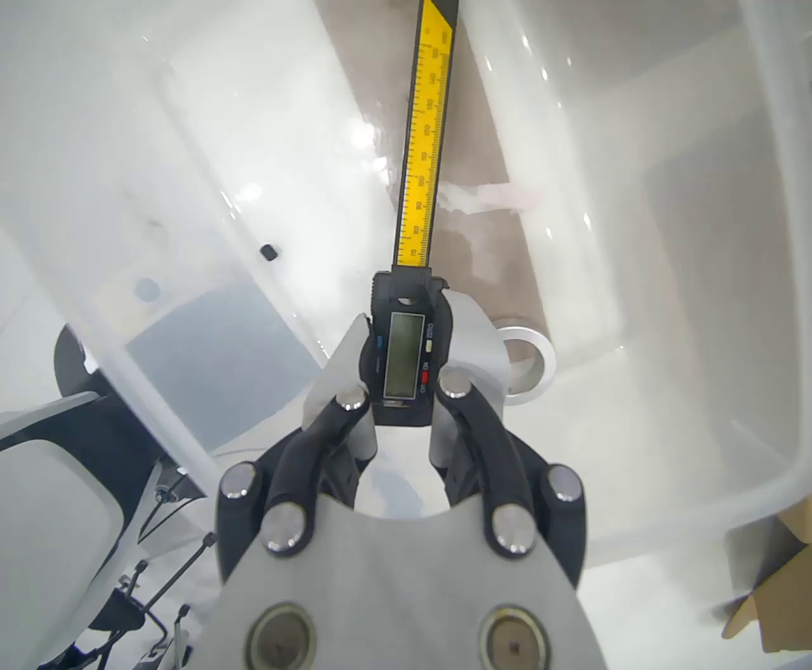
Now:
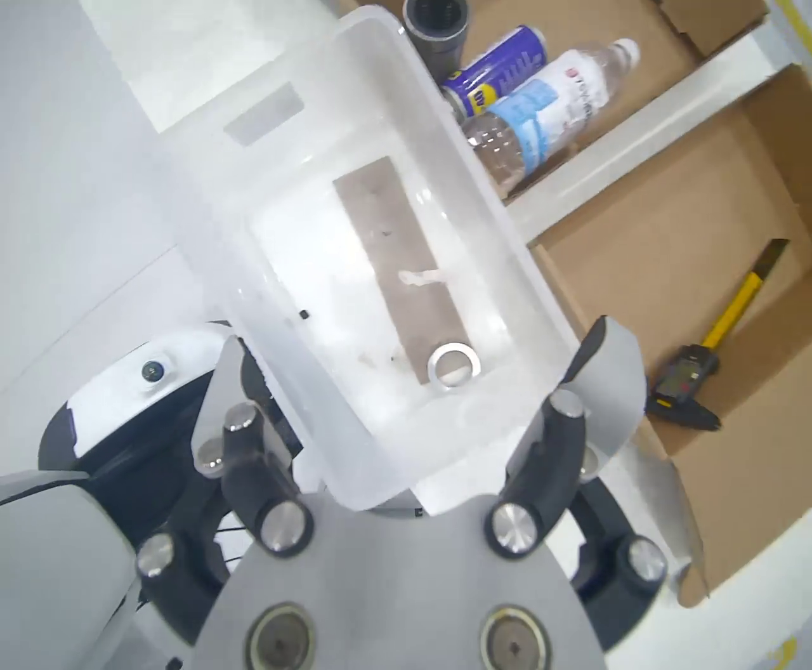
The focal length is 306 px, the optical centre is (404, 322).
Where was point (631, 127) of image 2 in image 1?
out of view
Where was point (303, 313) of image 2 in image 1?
[267, 250]
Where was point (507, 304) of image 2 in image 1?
[628, 263]
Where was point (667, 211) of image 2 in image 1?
out of view
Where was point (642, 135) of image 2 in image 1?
out of view
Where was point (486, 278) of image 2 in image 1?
[599, 210]
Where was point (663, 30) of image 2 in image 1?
out of view
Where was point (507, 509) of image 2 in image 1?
on the gripper
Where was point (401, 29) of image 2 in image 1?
out of view
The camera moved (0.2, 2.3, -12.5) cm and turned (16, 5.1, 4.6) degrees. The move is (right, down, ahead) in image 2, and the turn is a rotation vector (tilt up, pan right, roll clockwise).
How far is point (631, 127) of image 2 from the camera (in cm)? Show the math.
Same point in image 1: out of view, so can't triangulate
Depth ≈ 22.1 cm
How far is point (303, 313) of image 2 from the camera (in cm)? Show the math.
Same point in image 1: (267, 250)
Lens distortion: small
Corrected for the turn = (267, 250) rotated by (-16, -5.1, -4.6) degrees = (234, 348)
Shift in x = 234 - 303 = -69 px
Pixels from centre = 234 - 404 = -170 px
Depth = (focal length × move right - pixels from centre × move ahead) / shift = (306 × 0.2 - (-170) × (-12.5)) / (-69) = (61.2 - 2125) / (-69) = -2063.8 / (-69) = 29.9 cm
